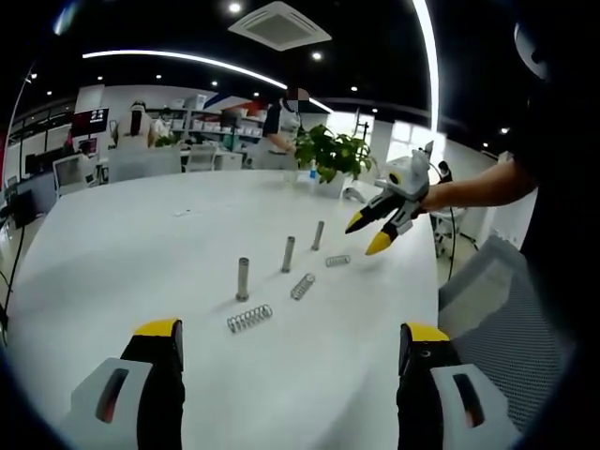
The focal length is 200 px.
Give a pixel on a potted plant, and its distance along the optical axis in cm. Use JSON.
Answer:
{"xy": [330, 155], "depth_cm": 83.9}

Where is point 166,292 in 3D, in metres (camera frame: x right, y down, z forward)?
(-0.167, 0.077, 0.206)

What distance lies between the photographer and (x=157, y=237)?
31.6 centimetres

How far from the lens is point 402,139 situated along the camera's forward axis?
4.12 metres

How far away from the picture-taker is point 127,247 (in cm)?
26.1

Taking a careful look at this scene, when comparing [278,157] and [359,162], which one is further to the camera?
[278,157]

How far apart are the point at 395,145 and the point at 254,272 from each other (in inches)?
207.65

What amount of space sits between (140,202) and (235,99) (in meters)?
5.26

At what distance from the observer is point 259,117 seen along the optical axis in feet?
15.73

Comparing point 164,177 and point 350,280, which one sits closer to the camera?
point 350,280

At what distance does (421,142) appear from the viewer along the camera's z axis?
151.47 inches

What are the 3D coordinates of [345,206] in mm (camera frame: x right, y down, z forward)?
(196, -103, 779)

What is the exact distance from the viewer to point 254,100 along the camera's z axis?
4.53m

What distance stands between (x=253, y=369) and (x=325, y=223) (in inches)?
17.41

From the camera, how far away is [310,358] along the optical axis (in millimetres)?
169

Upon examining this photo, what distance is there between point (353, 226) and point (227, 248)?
0.24 meters

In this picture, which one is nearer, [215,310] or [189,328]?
[189,328]

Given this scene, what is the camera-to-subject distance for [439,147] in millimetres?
3552
